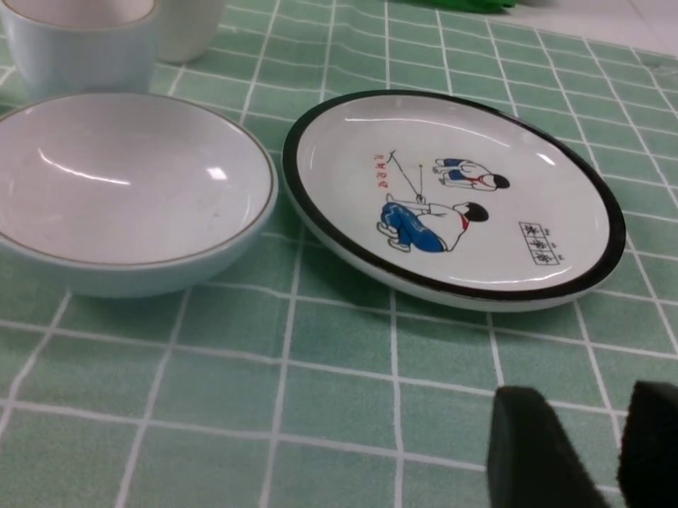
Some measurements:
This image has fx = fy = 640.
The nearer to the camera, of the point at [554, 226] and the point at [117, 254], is the point at [117, 254].
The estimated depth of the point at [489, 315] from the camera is 29.1 cm.
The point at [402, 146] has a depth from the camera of 36.6 cm.
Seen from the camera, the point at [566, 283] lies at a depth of 28.7 cm.
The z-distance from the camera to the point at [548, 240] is 31.6 cm.
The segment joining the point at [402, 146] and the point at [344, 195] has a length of 6.5 cm.
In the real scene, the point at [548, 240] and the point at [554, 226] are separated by 1.3 cm, point to point.
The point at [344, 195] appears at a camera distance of 32.1 cm.
